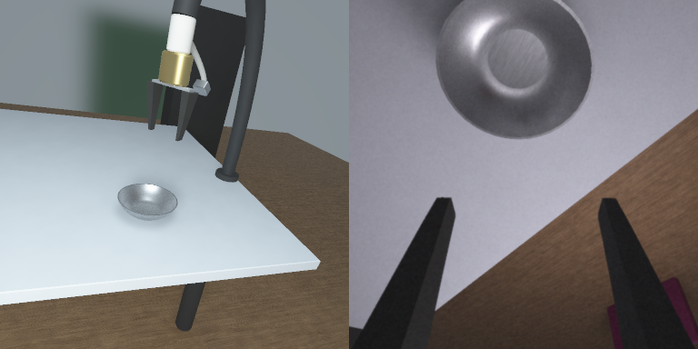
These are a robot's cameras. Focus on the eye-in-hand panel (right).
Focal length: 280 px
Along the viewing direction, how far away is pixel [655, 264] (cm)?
Pixel [655, 264] sits about 229.0 cm away.
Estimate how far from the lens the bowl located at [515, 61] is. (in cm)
That's 31.2 cm.
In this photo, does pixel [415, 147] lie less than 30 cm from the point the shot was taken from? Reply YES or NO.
NO.
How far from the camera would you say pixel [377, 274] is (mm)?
Roughly 654 mm.
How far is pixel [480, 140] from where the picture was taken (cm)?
Roughly 39.3 cm from the viewpoint.
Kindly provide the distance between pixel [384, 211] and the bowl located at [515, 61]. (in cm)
I'd say 35.4 cm.
